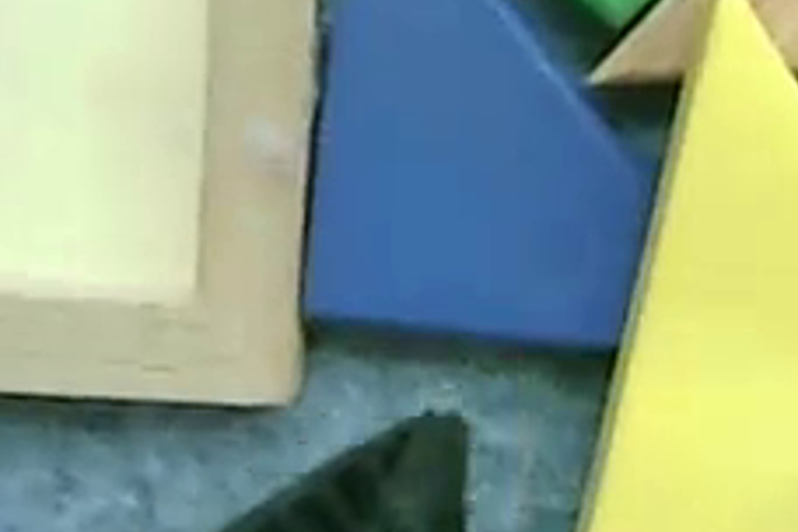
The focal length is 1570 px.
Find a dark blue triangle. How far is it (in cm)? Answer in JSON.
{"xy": [446, 169], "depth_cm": 15.4}
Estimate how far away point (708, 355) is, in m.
0.150
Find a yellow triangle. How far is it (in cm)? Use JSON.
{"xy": [782, 446], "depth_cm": 15.0}
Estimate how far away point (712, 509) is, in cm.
15.2
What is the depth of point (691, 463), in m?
0.151
